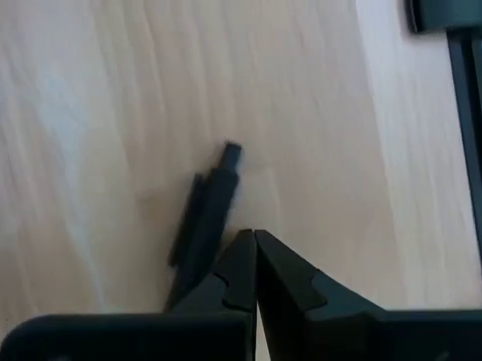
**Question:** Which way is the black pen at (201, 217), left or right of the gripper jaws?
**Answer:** It's left for the black pen at (201, 217).

